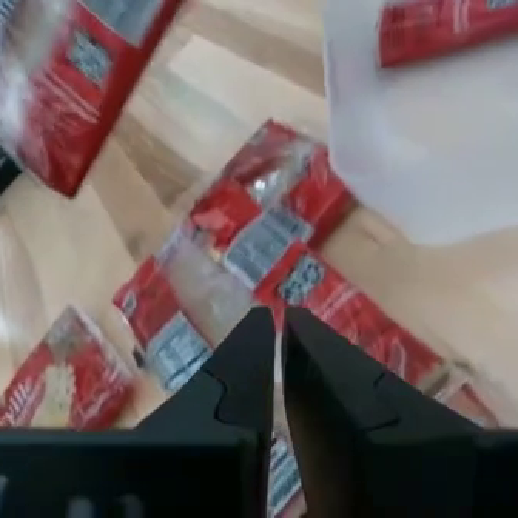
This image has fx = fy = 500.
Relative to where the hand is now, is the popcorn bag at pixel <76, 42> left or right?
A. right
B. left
B

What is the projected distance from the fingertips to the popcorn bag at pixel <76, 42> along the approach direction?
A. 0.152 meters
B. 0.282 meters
A

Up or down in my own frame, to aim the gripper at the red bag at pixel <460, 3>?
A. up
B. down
A

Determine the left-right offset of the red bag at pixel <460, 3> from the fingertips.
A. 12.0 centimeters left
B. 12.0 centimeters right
B

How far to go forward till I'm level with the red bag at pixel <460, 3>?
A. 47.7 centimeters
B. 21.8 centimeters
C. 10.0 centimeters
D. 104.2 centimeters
B

